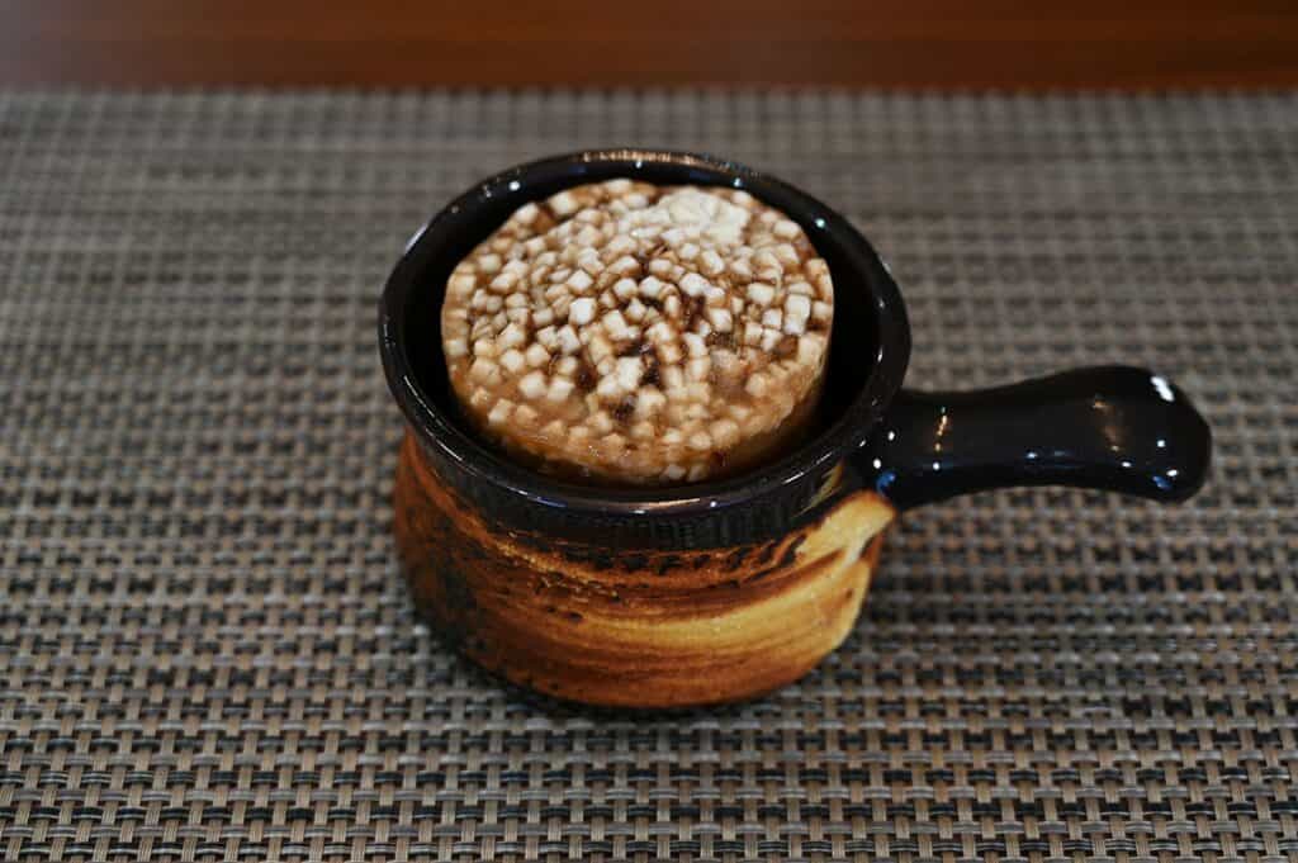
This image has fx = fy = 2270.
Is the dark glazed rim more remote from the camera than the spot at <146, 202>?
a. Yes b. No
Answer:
b. No
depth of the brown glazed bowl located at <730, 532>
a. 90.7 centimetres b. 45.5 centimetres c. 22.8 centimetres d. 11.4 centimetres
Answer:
b. 45.5 centimetres
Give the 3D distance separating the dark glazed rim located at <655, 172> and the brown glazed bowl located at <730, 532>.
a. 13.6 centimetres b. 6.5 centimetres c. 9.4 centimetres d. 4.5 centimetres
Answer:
c. 9.4 centimetres
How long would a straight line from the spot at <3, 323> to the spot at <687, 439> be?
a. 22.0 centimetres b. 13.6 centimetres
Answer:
a. 22.0 centimetres
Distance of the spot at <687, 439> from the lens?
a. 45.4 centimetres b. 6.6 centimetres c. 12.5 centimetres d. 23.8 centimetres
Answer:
a. 45.4 centimetres
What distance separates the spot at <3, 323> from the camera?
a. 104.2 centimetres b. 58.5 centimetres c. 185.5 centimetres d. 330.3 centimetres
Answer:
b. 58.5 centimetres
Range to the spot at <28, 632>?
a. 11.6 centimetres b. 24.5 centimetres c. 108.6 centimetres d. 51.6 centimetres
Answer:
d. 51.6 centimetres
